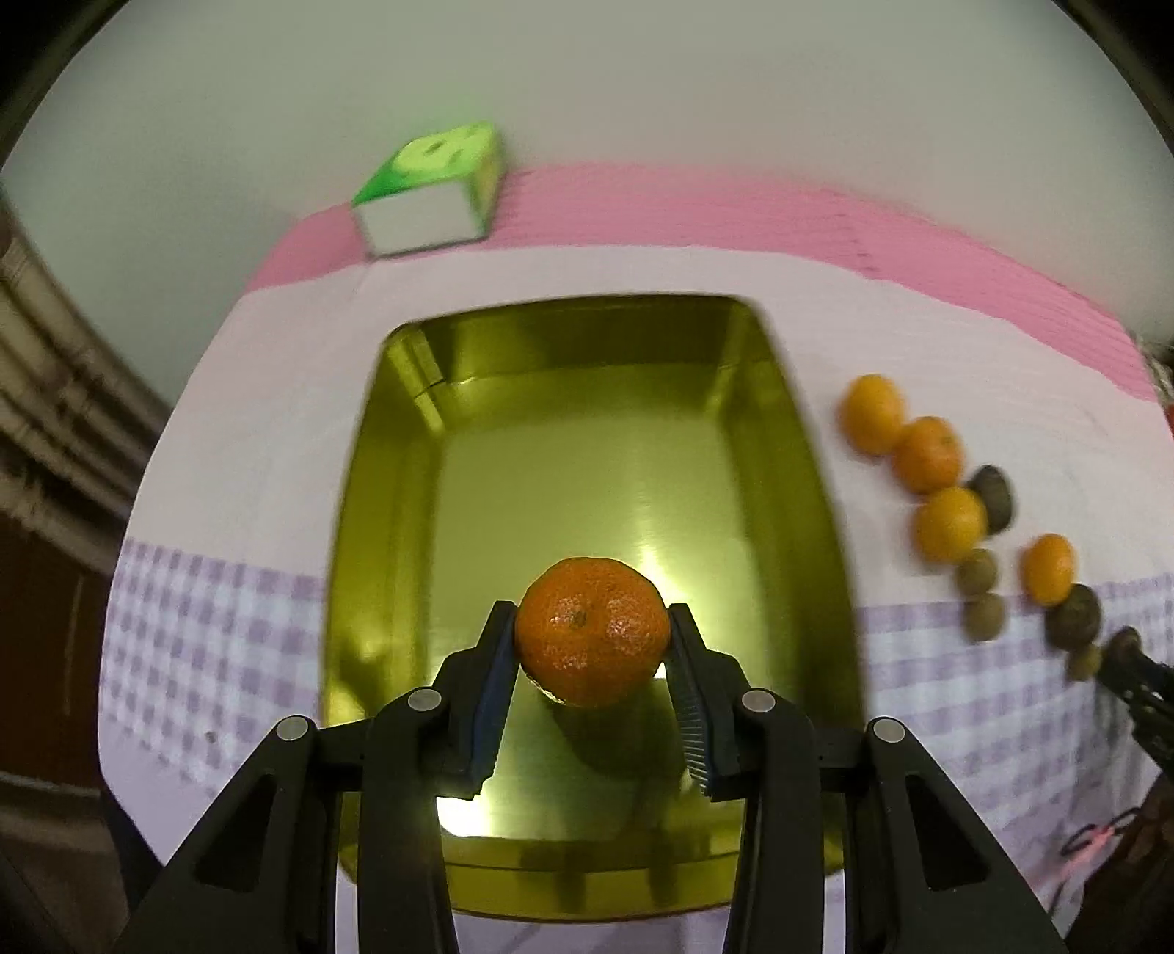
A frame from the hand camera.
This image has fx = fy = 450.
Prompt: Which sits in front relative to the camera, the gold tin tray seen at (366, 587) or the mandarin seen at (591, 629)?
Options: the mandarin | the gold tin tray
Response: the mandarin

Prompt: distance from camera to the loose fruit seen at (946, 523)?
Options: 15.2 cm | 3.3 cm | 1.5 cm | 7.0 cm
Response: 15.2 cm

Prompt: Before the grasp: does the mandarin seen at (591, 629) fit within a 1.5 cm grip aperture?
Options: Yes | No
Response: No

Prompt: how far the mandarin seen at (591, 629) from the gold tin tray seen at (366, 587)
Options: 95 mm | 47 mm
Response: 95 mm

